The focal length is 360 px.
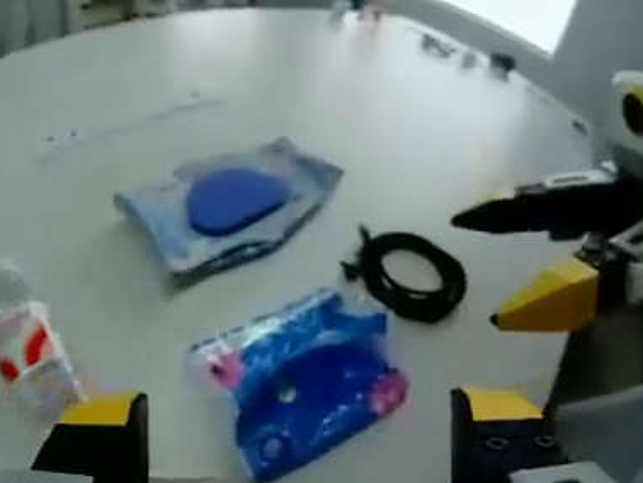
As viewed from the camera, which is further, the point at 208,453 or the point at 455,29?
the point at 455,29

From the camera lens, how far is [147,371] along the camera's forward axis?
218mm

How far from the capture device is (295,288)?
30.1 centimetres

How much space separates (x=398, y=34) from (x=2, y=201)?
1.371 metres

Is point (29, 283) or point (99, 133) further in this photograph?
point (99, 133)

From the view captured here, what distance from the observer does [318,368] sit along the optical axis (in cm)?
23.6

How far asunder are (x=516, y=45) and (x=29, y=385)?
2.478 metres

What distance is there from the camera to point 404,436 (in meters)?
0.231

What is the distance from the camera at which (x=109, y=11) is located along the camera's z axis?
3375 mm

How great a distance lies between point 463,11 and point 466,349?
2.350 meters

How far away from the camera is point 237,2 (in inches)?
95.59

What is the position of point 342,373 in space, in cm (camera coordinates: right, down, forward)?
(1.6, 9.3, 24.4)

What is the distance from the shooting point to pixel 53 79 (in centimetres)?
47.6

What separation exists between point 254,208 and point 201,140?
0.488ft

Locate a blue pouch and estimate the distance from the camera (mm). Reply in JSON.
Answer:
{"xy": [303, 380], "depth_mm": 231}

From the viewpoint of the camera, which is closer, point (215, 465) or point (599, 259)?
point (599, 259)

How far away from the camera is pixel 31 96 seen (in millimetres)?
424

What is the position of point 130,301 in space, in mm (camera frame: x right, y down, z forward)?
(-148, 47, 250)
